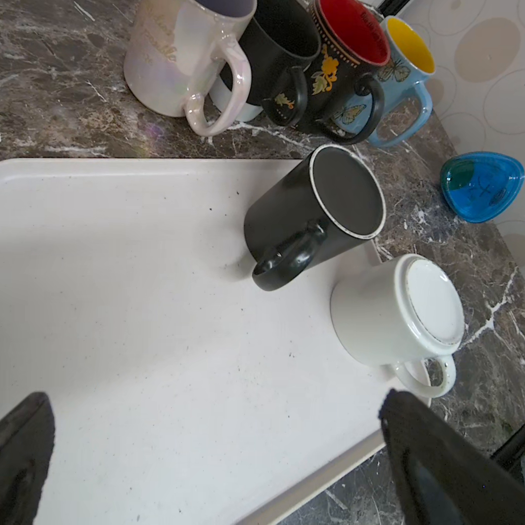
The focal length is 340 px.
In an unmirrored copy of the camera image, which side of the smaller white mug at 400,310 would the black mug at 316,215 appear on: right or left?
left
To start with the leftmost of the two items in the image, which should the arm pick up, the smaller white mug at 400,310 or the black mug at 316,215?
the black mug
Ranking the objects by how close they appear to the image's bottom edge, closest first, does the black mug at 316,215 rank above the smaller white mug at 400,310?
no
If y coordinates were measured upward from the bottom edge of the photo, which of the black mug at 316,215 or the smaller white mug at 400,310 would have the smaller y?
the smaller white mug
